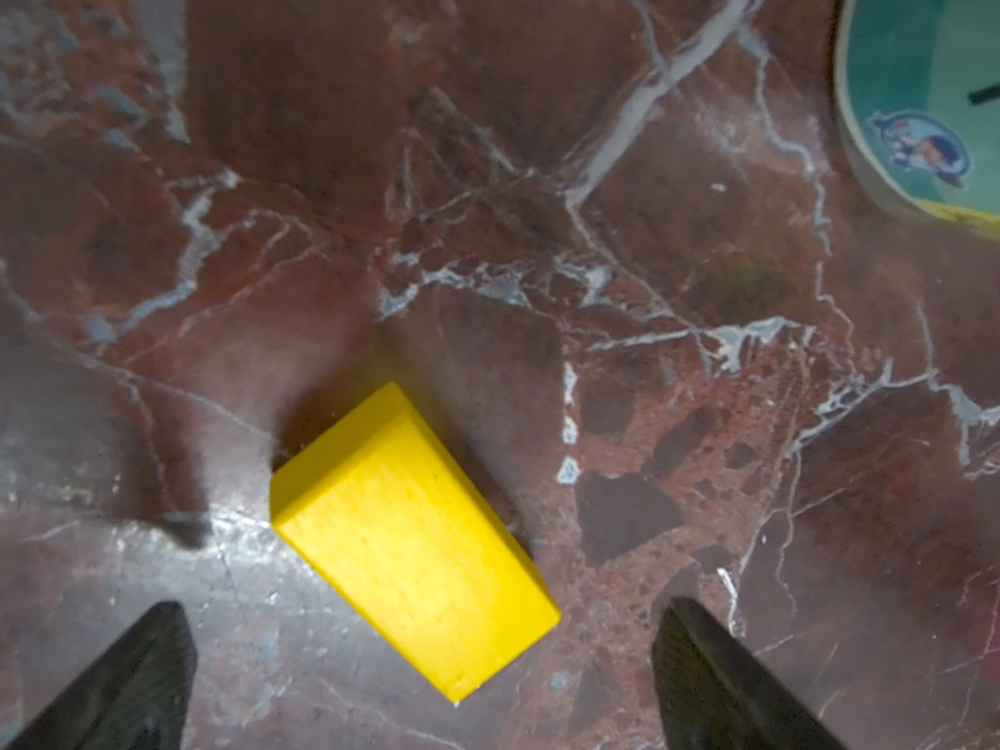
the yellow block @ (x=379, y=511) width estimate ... 30 millimeters.
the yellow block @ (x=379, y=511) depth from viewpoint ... 100 millimeters.
